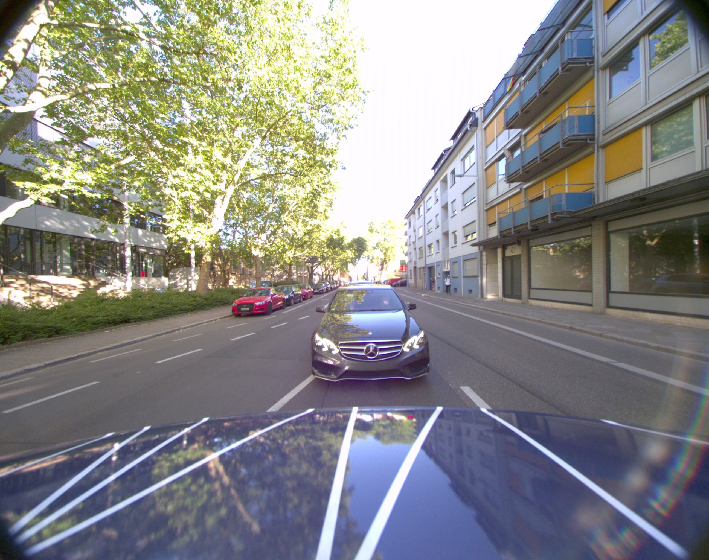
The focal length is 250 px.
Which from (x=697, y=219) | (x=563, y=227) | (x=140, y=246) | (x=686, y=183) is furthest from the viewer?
(x=140, y=246)

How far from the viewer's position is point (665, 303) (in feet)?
23.5

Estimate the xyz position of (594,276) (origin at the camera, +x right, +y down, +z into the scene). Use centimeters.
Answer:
(879, -23, 916)

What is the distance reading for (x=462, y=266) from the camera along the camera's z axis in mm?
20831

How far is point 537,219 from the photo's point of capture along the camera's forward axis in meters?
10.1

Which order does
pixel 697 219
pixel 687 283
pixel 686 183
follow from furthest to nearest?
pixel 687 283 > pixel 697 219 > pixel 686 183

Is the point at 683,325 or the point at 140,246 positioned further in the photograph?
the point at 140,246

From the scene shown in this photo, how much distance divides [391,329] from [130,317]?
1090cm

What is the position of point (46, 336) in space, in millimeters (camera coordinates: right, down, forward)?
(-8639, 1489, 6955)

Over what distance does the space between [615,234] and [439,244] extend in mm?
19607

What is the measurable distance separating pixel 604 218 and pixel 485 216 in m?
8.55

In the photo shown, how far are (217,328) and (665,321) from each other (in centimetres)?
1473

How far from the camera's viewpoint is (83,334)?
7913 mm

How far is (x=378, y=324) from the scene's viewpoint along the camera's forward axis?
13.8 feet

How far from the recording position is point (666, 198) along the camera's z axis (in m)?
6.50

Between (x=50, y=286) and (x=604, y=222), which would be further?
(x=50, y=286)

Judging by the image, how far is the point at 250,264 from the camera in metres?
47.5

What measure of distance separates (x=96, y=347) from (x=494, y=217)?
63.8 ft

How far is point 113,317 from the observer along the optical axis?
29.3ft

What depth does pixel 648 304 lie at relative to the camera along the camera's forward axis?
7569 mm

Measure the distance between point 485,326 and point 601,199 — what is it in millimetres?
6085

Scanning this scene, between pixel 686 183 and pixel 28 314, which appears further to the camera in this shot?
pixel 28 314

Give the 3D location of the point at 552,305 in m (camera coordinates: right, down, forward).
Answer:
(8.93, 1.01, 11.29)
